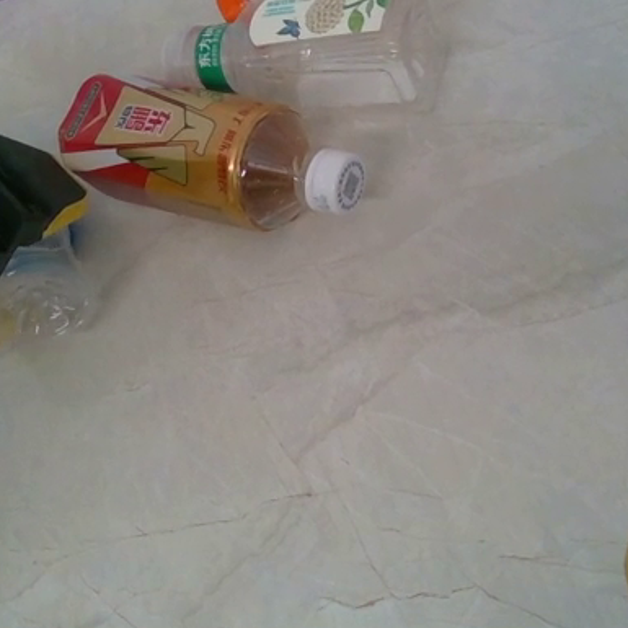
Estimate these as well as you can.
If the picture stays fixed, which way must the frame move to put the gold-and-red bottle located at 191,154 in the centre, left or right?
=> left
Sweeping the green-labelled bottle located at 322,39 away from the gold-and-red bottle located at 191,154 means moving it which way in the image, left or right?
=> right
